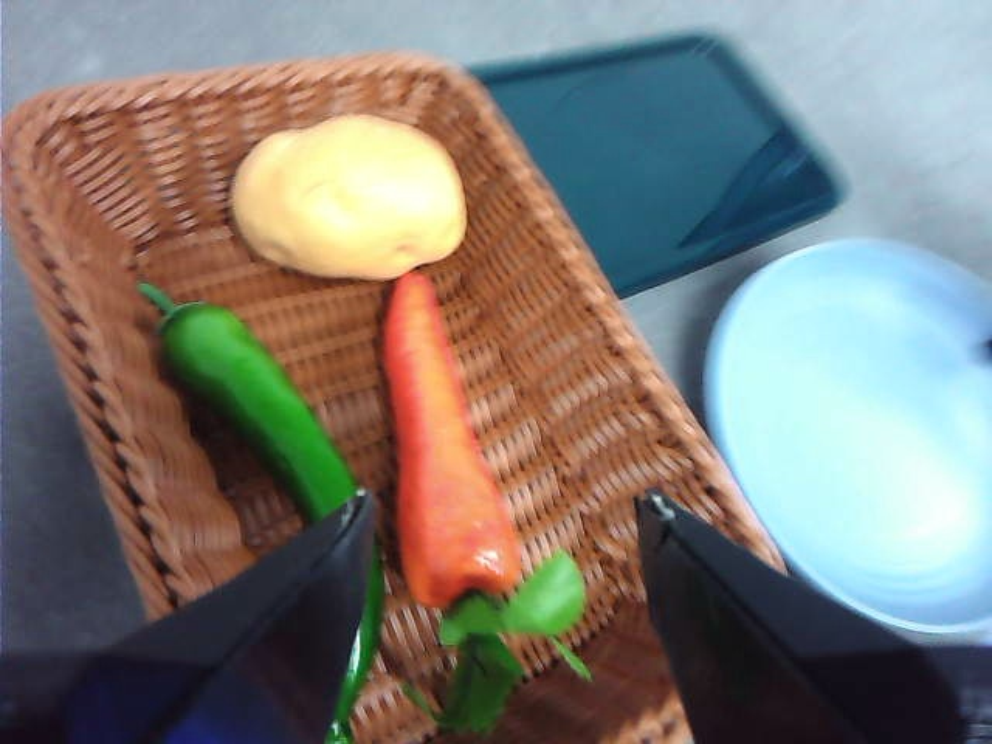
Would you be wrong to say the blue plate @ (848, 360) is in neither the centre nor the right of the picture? yes
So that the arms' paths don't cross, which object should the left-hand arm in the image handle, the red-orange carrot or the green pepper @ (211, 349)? the green pepper
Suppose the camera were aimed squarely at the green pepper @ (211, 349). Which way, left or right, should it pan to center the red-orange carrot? right
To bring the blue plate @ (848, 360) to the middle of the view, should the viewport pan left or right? right
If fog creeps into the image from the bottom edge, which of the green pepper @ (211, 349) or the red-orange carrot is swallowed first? the red-orange carrot
